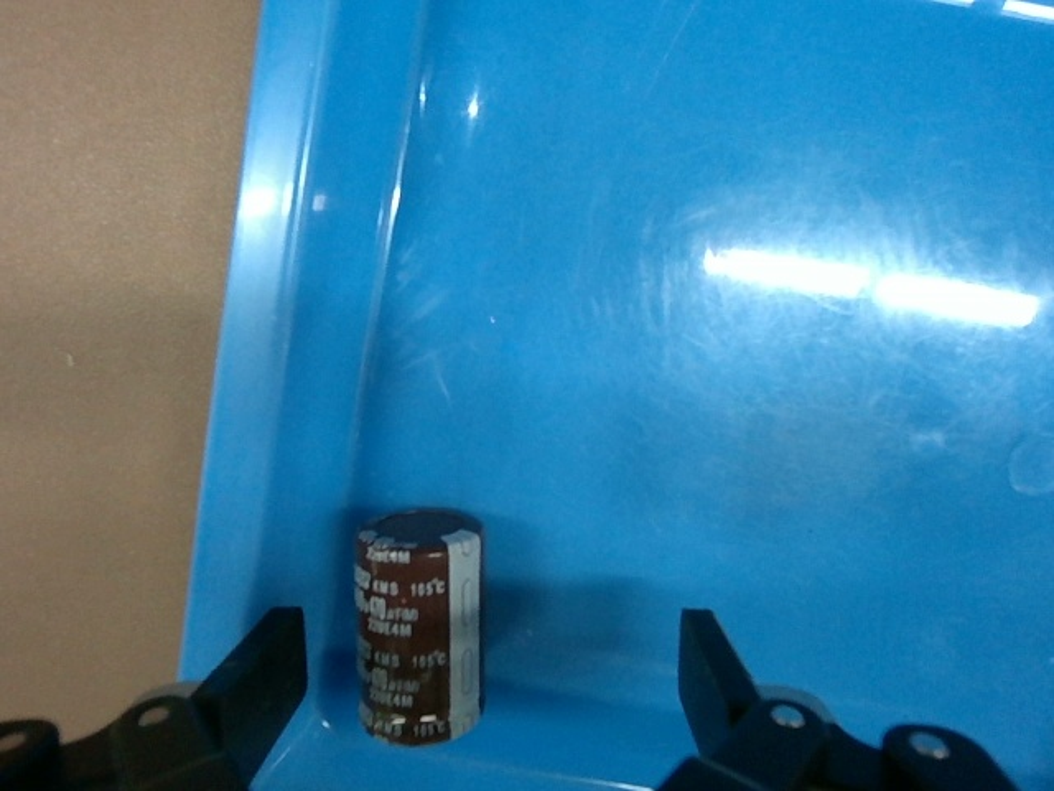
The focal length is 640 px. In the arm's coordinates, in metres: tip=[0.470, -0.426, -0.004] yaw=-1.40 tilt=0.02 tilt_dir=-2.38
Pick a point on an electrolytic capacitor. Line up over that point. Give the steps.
Electrolytic capacitor: at (419, 627)
Spot straight below the gripper: (492, 643)
Offset right in the image: about -0.013 m
Offset up in the image: about 0.018 m
Image right, in the arm's axes = (cos(yaw), sin(yaw)) = (cos(-1.40), sin(-1.40)) = (0.170, -0.985)
Image up, in the arm's axes = (-sin(yaw), cos(yaw)) = (0.985, 0.170)
Move = offset right * image right + offset up * image up = -0.013 * (0.170, -0.985) + 0.018 * (0.985, 0.170) = (0.016, 0.016) m
Goal = tip + move = (0.470, -0.426) + (0.016, 0.016) = (0.486, -0.410) m
Distance to move = sqrt(0.016^2 + 0.016^2) = 0.023 m
Lined up to begin with (within 0.02 m)? 0.023 >= 0.02, so no
